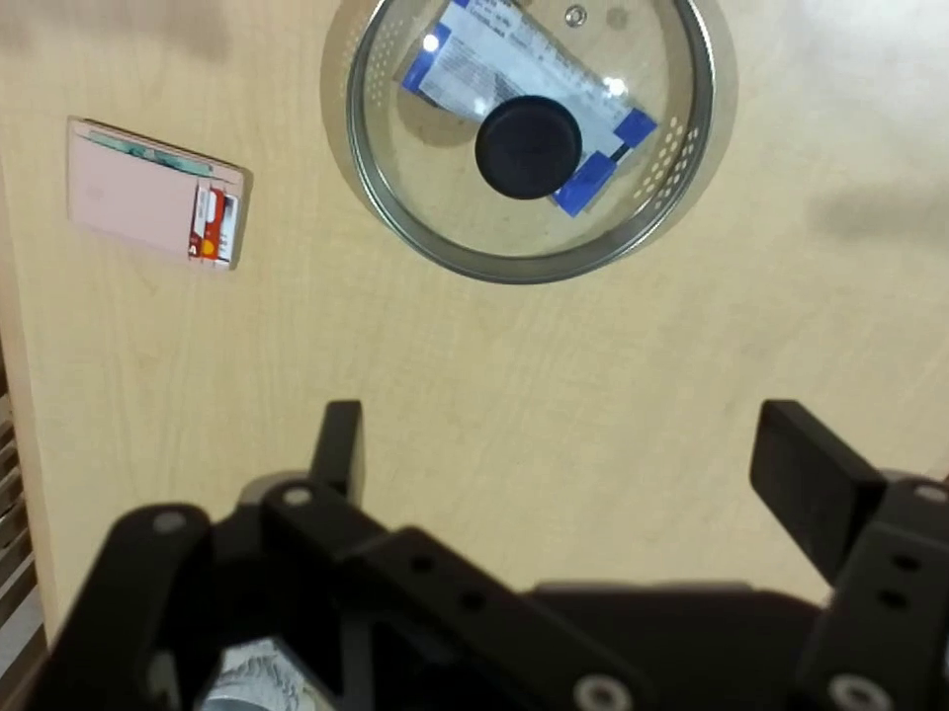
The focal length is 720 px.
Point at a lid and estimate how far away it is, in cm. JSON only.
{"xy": [529, 147], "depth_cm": 36.8}
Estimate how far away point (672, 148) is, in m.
0.442
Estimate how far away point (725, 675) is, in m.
0.083
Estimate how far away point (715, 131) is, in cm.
43.4
